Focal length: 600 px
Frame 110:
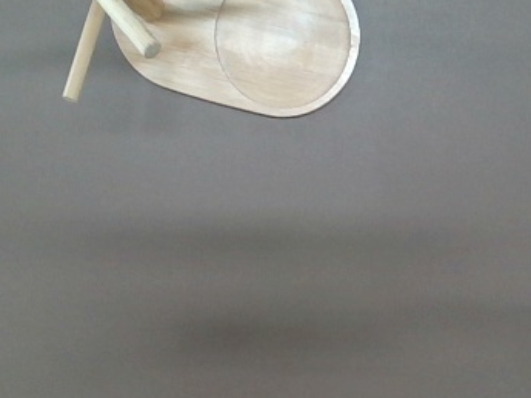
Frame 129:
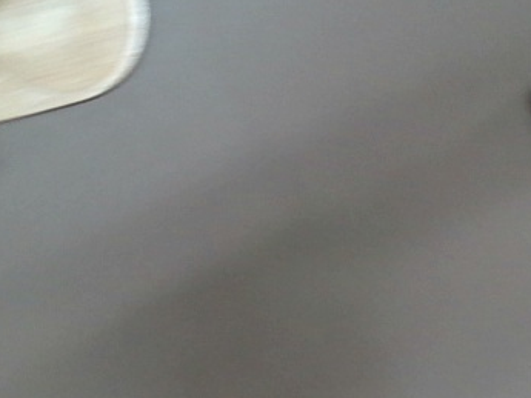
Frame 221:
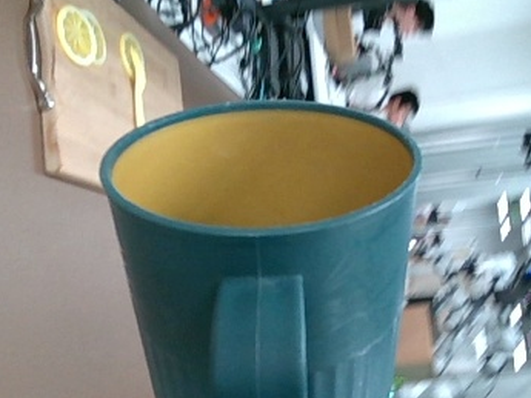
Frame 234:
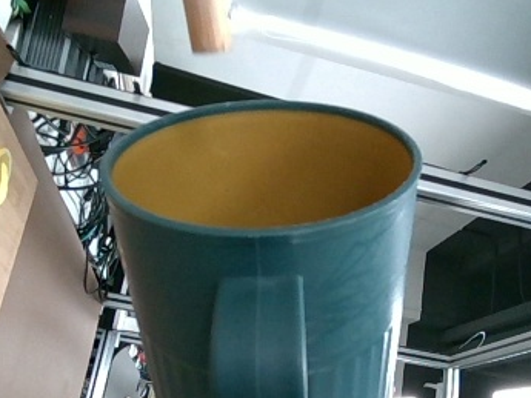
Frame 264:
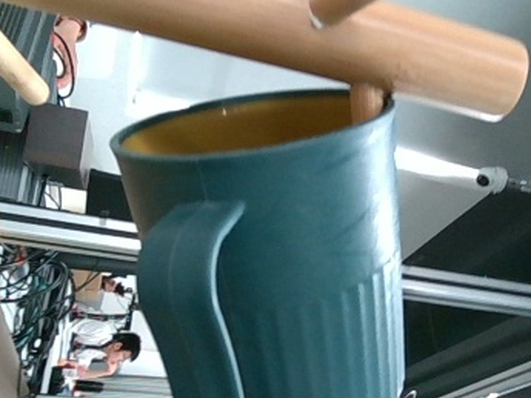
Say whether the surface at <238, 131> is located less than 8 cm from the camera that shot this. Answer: No
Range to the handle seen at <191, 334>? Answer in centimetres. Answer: 12.6 cm
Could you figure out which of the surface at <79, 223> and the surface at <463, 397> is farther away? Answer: The surface at <463, 397>
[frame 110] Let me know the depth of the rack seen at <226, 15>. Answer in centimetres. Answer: 54.0 cm
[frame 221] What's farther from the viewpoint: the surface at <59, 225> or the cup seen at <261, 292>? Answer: The surface at <59, 225>
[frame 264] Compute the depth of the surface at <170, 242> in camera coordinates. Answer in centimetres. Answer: 12.9 cm
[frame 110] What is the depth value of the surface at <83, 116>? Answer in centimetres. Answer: 56.5 cm
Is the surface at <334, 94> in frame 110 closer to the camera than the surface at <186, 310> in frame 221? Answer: No
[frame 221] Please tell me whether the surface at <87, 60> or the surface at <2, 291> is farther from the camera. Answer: The surface at <87, 60>
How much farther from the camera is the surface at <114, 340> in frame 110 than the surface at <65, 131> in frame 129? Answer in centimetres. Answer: 8.6 cm
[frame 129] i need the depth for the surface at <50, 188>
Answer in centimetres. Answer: 51.3 cm
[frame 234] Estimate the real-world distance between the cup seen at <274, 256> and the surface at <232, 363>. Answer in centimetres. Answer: 2.3 cm
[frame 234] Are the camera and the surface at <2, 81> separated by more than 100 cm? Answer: No
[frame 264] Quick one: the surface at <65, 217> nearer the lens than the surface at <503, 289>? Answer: Yes
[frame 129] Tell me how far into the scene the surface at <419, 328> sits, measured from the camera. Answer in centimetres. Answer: 58.6 cm
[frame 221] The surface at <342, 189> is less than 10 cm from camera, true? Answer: No
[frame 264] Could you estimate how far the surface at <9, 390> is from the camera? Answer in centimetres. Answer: 130.1 cm
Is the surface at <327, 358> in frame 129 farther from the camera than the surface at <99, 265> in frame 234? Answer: No
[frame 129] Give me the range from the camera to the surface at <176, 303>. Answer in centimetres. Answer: 54.5 cm
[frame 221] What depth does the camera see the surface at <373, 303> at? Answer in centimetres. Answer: 13.4 cm
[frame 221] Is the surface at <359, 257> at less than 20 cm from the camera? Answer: Yes
